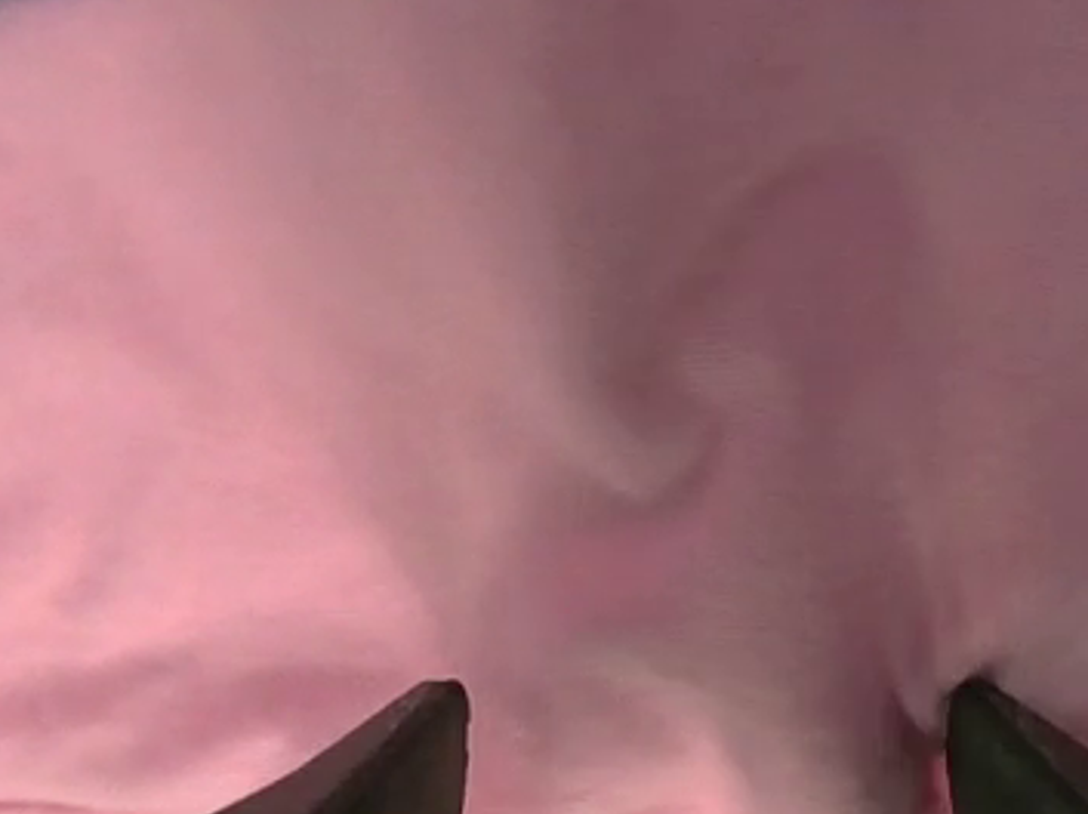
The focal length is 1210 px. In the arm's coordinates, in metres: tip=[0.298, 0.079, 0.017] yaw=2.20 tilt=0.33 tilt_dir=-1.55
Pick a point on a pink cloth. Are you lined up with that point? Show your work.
Pink cloth: pixel (728, 275)
Where the gripper would land: (703, 710)
Error right in the picture ≈ 0.002 m
Error up in the picture ≈ 0.057 m
Picture right, in the arm's axes = (cos(yaw), sin(yaw)) = (cos(2.20), sin(2.20)) = (-0.589, 0.808)
Picture up, in the arm's axes = (-sin(yaw), cos(yaw)) = (-0.808, -0.589)
Move = error right × picture right + error up × picture up = 0.002 × (-0.589, 0.808) + 0.057 × (-0.808, -0.589) = (-0.047, -0.032) m
Target = tip + move = (0.298, 0.079) + (-0.047, -0.032) = (0.251, 0.047) m
Length of the move = √((-0.047)² + (-0.032)²) = 0.057 m
Lined up (within 0.02 m)? 0.057 ≥ 0.02, so no
